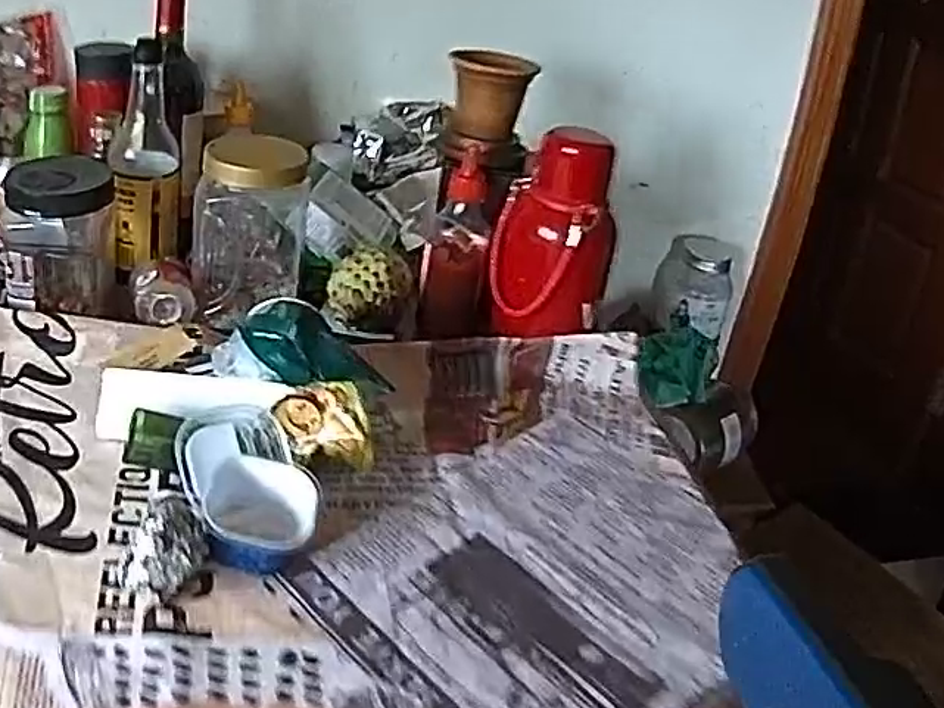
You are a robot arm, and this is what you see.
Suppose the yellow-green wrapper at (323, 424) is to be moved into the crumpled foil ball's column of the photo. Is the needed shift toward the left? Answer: Yes.
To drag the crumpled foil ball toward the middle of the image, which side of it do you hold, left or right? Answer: Right.
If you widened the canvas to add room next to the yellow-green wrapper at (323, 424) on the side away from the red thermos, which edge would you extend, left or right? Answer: Left.
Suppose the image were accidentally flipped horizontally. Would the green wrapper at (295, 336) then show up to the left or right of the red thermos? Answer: Right.
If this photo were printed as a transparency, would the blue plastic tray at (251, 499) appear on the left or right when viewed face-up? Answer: Left.
